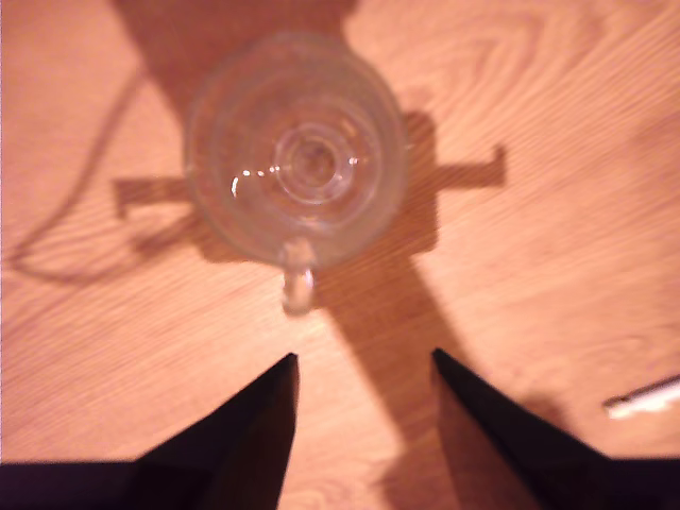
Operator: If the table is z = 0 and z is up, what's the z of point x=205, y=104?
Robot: 0.00m
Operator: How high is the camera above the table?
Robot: 0.25m
